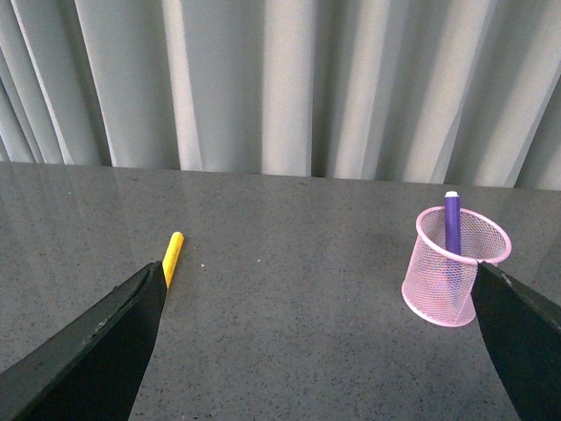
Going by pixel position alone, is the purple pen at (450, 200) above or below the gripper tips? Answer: above
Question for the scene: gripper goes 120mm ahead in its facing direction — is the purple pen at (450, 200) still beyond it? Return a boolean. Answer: true
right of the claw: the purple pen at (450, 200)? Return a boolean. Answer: true
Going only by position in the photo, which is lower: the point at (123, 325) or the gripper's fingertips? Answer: the point at (123, 325)
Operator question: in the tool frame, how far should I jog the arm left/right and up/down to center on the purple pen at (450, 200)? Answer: right 170mm, then down 132mm
